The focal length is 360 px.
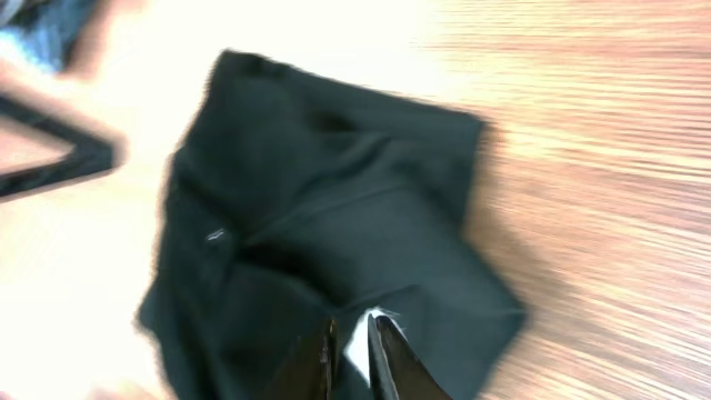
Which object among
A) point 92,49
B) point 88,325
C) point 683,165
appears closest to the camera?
point 683,165

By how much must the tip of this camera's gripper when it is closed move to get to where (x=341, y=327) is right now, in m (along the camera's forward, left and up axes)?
(0.111, 0.006, -0.038)

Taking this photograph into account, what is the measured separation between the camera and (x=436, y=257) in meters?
0.18

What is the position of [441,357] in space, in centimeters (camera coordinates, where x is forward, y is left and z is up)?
(18.3, -4.6, -8.1)

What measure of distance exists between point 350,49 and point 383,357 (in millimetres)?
197

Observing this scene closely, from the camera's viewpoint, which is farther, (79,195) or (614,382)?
(79,195)

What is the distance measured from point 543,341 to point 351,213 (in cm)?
11.3

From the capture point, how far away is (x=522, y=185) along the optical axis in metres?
0.18

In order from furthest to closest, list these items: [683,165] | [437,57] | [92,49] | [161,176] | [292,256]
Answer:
1. [92,49]
2. [161,176]
3. [292,256]
4. [437,57]
5. [683,165]

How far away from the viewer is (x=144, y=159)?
305 mm

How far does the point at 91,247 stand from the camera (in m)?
0.33

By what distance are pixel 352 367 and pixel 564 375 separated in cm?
10.5

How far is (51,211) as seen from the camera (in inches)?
14.44

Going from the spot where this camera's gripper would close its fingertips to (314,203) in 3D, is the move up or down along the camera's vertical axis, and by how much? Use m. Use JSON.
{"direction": "up", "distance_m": 0.032}

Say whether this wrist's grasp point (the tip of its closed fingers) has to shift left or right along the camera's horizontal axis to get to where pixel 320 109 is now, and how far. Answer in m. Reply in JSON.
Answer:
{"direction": "left", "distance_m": 0.020}

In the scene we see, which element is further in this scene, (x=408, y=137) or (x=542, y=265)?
(x=408, y=137)

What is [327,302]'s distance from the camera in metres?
0.21

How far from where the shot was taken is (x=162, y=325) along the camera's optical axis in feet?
0.82

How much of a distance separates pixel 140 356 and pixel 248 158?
0.19 m

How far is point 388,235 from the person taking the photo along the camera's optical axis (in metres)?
0.20

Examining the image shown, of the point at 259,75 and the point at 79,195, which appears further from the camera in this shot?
the point at 79,195

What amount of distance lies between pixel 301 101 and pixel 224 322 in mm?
151

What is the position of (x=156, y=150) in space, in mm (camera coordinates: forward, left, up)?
(299, 163, 40)

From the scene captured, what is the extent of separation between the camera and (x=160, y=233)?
0.27 meters

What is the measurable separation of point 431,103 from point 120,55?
30.3cm

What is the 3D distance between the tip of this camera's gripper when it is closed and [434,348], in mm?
107

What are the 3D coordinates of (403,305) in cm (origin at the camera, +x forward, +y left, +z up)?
(19.2, -2.8, -5.6)
